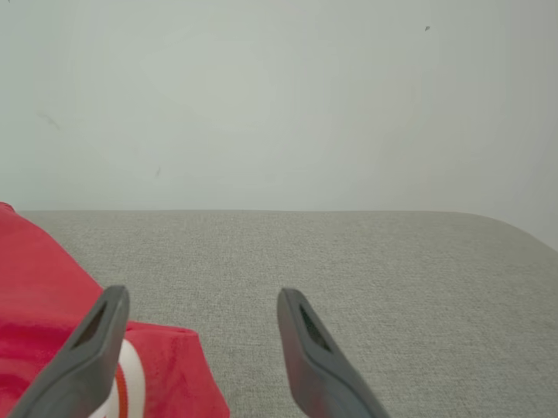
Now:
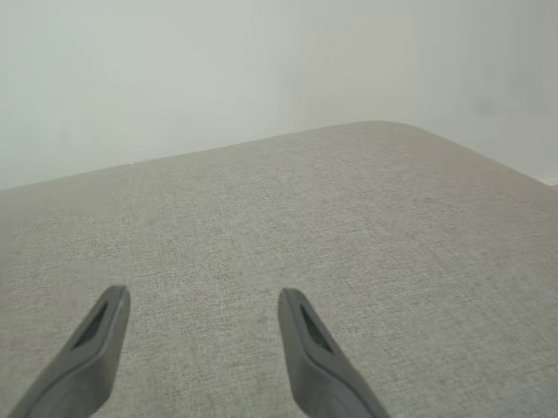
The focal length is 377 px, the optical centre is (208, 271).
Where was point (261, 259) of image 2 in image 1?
[370, 355]
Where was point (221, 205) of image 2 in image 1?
[325, 281]
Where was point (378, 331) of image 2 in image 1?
out of view
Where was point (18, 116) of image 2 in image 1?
[125, 142]
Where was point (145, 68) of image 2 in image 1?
[254, 120]
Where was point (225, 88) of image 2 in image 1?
[326, 151]
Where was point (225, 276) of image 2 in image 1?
hidden
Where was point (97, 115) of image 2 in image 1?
[198, 155]
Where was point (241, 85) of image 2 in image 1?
[343, 151]
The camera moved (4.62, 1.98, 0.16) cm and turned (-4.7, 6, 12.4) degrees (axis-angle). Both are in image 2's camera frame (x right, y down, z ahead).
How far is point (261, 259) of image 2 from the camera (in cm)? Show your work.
Match in image 1: (370, 355)
Lens distortion: small
Without the rotation = (370, 355) rotated by (4.7, -6, -12.4) degrees = (334, 290)
Parallax in x = 334 − 261 = 73 px
Pixels from centre = 334 − 208 = 126 px
Depth = (focal length × move right − pixels from centre × move ahead) / parallax = (377 × 4.62 − 126 × 0.16) / 73 = (1741.74 − 20.16) / 73 = 1721.58 / 73 = 23.6 cm
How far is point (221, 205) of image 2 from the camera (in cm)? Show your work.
Match in image 1: (325, 281)
Lens distortion: small
Without the rotation = (325, 281) rotated by (4.7, -6, -12.4) degrees = (280, 230)
Parallax in x = 280 − 221 = 59 px
Pixels from centre = 280 − 208 = 72 px
Depth = (focal length × move right − pixels from centre × move ahead) / parallax = (377 × 4.62 − 72 × 0.16) / 59 = (1741.74 − 11.52) / 59 = 1730.22 / 59 = 29.3 cm
